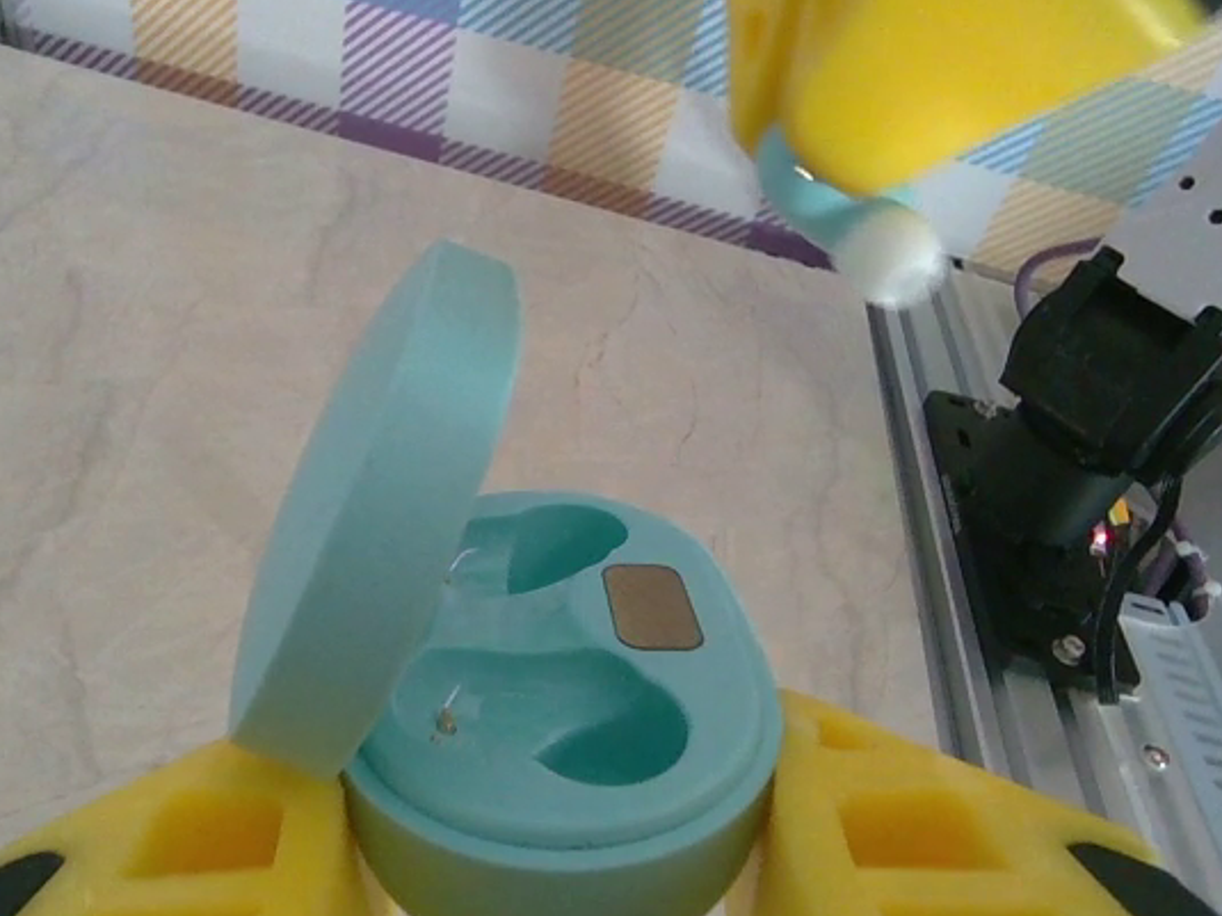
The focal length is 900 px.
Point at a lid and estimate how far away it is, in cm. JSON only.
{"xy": [400, 446], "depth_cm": 5.4}
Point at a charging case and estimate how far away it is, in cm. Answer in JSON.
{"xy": [528, 672], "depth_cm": 8.1}
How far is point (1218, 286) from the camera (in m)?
0.341
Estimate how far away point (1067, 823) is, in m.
0.064
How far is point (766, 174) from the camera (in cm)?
10.9
